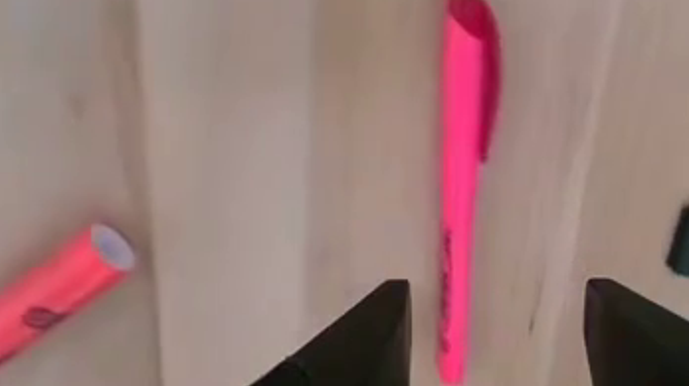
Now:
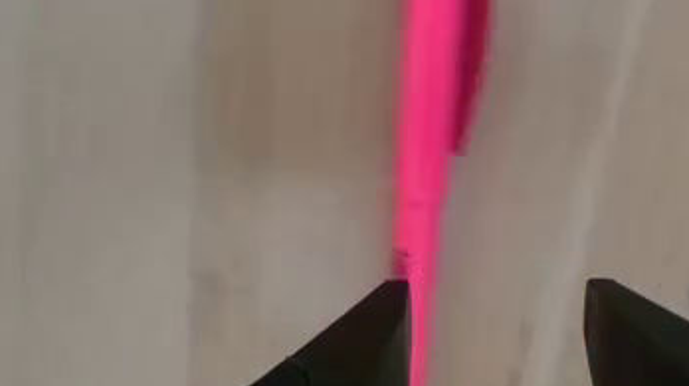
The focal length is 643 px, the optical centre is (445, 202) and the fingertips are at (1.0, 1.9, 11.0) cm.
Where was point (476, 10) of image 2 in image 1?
[491, 71]
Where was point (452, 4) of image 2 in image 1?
[475, 68]
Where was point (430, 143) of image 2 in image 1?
[463, 160]
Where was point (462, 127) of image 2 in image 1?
[485, 147]
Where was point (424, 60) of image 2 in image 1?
[458, 105]
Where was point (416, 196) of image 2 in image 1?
[456, 195]
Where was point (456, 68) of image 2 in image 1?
[479, 109]
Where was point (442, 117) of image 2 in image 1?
[471, 142]
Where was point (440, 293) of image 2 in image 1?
[475, 260]
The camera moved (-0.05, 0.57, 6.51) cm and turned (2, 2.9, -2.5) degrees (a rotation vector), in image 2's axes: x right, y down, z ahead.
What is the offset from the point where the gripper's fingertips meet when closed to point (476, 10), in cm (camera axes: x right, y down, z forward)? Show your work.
Same point in image 1: (491, 71)
Lens distortion: small
Without the rotation = (491, 71) rotated by (-2, -2.9, 2.5) degrees = (463, 96)
Shift in y = 96 - 10 = 86 px
Pixels from centre = 96 - 202 = -106 px
Depth = (focal length * move down - pixels from centre * move ahead) / shift = (643 * 0.57 - (-106) * 6.51) / 86 = (366.51 - (-690.06)) / 86 = 1056.57 / 86 = 12.3 cm
Right of the camera = (x - centre x) * depth / focal length = (476 - 445) * 12.3 / 643 = 0.6 cm
Down from the camera = (y - centre y) * depth / focal length = (10 - 202) * 12.3 / 643 = -3.7 cm
Offset = (right, down, depth) - fingertips = (0.6, -3.7, 12.3) - (1.0, 1.9, 11.0) = (-0.4, -5.6, 1.3) cm
Between the fingers? no
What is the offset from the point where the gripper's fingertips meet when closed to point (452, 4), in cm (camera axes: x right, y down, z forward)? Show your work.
Same point in image 1: (475, 68)
Lens distortion: small
Without the rotation = (475, 68) rotated by (-2, -2.9, 2.5) degrees = (448, 92)
Shift in y = 92 - 4 = 88 px
Pixels from centre = 92 - 202 = -110 px
Depth = (focal length * move down - pixels from centre * move ahead) / shift = (643 * 0.57 - (-110) * 6.51) / 88 = (366.51 - (-716.1)) / 88 = 1082.61 / 88 = 12.3 cm
Right of the camera = (x - centre x) * depth / focal length = (452 - 445) * 12.3 / 643 = 0.1 cm
Down from the camera = (y - centre y) * depth / focal length = (4 - 202) * 12.3 / 643 = -3.8 cm
Offset = (right, down, depth) - fingertips = (0.1, -3.8, 12.3) - (1.0, 1.9, 11.0) = (-0.9, -5.7, 1.3) cm
Between the fingers? no
